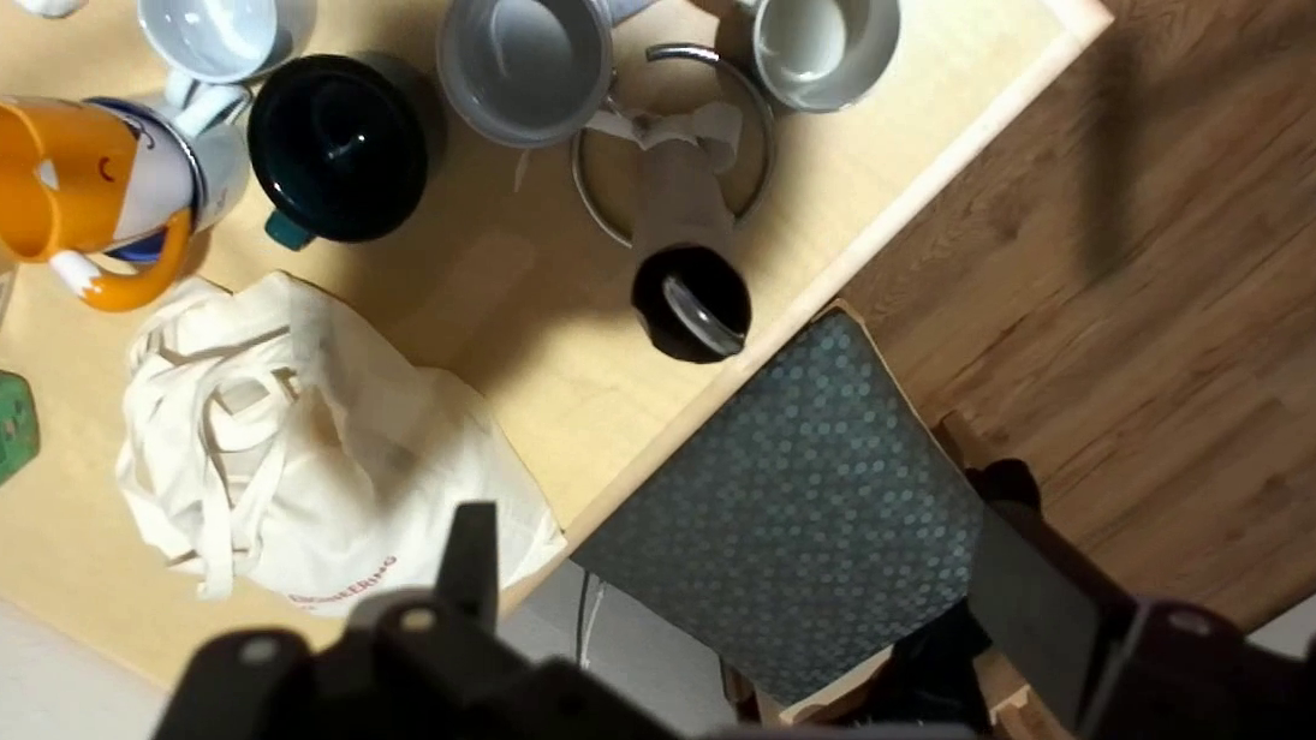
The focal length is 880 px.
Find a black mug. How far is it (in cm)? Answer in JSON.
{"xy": [337, 149], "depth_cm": 53.5}
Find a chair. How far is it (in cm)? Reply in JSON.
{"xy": [801, 518], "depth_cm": 103.4}
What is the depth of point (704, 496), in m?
1.031
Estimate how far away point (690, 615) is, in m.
1.133
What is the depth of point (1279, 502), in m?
1.513
